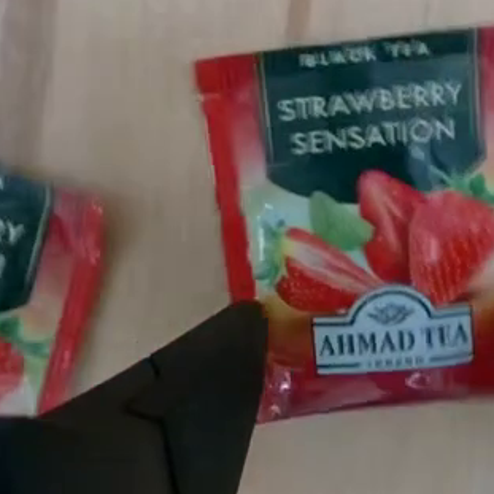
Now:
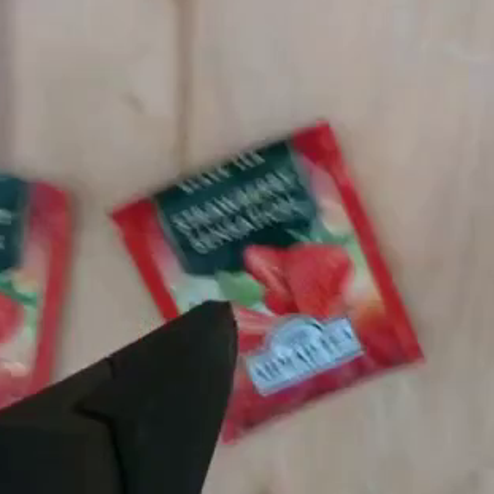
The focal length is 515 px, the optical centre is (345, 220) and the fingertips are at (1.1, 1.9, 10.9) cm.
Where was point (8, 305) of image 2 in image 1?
[4, 353]
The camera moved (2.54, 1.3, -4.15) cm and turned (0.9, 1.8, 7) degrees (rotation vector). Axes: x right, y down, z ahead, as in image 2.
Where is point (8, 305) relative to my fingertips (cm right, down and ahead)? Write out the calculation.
Match in image 1: (4, 353)
Lens distortion: small
Corrected for the turn = (4, 353) rotated by (-0.9, -1.8, -7) degrees = (-2, 407)
Disparity in y = 407 - 305 = 102 px
Pixels from centre = 407 - 220 = 187 px
Depth = (focal length * move down - pixels from centre * move ahead) / disparity = (515 * 1.3 - 187 * (-4.15)) / 102 = (669.5 - (-776.05)) / 102 = 1445.55 / 102 = 14.2 cm
Right of the camera = (x - centre x) * depth / focal length = (8 - 345) * 14.2 / 515 = -9.3 cm
Down from the camera = (y - centre y) * depth / focal length = (305 - 220) * 14.2 / 515 = 2.3 cm
From the fingertips = (right, down, depth) - fingertips = (-9.3, 2.3, 14.2) - (1.1, 1.9, 10.9) = (-10.4, 0.4, 3.3) cm
Is that point where the fingertips would close? no
